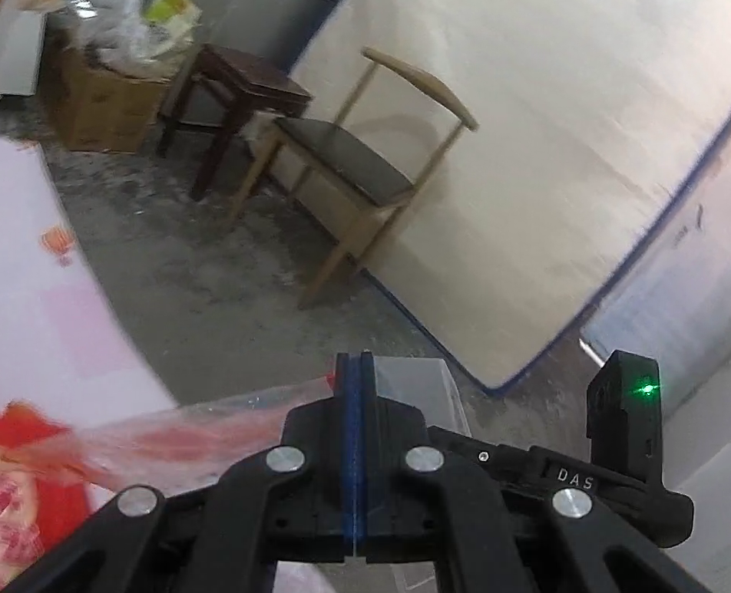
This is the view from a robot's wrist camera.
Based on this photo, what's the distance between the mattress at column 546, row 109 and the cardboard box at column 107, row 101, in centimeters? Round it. 140 centimeters
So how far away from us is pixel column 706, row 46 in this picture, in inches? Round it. 43 inches
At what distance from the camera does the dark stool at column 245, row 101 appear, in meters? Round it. 1.27 meters
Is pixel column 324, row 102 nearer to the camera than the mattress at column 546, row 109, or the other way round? the mattress at column 546, row 109
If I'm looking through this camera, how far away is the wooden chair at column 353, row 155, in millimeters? 1341 millimeters
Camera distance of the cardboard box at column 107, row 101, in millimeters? 1209 millimeters
